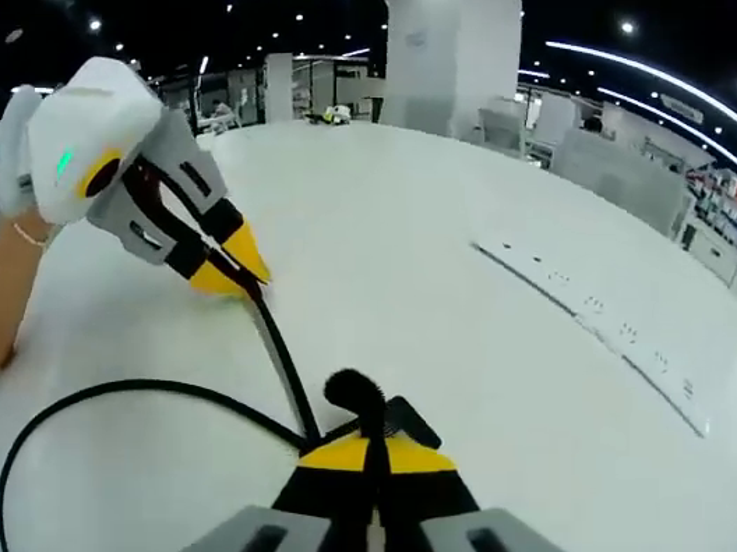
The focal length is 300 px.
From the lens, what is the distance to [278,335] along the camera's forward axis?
0.500ft

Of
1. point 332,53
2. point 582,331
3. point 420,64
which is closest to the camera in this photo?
point 582,331

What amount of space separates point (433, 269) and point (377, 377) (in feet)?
0.37

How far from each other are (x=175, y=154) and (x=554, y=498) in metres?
0.26

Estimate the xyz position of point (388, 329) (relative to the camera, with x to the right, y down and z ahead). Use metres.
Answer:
(0.012, 0.032, 0.175)

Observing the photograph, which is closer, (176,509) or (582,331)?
(176,509)

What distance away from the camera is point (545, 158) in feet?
5.90

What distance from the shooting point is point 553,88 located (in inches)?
151.05

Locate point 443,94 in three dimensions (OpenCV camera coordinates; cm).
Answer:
(65.8, -166.0, 222.9)

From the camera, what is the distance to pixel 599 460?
0.10 metres

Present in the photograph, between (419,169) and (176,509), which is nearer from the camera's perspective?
(176,509)

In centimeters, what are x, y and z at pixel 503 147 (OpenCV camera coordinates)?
(104.8, -103.7, 198.8)

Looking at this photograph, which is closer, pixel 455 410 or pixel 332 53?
pixel 455 410

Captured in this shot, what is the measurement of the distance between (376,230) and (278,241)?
94mm

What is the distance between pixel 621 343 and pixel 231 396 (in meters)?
0.27

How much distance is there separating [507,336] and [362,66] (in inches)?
278.67

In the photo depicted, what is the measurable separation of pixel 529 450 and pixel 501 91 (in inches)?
128.40

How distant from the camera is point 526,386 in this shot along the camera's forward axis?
139mm

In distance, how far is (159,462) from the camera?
0.09 metres

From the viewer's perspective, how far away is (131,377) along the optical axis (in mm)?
129

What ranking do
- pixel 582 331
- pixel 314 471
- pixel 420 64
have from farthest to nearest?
pixel 420 64 → pixel 582 331 → pixel 314 471

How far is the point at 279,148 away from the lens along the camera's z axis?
0.69m

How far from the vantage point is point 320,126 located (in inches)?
44.47
